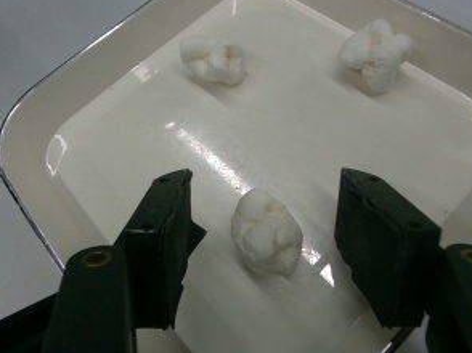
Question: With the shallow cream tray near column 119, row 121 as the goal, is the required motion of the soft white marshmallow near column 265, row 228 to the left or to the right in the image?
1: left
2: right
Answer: 1

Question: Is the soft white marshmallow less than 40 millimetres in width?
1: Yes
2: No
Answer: 1

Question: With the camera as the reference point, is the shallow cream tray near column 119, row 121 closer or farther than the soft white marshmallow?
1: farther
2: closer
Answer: 1

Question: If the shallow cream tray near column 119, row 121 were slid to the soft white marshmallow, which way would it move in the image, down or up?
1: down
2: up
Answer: 1

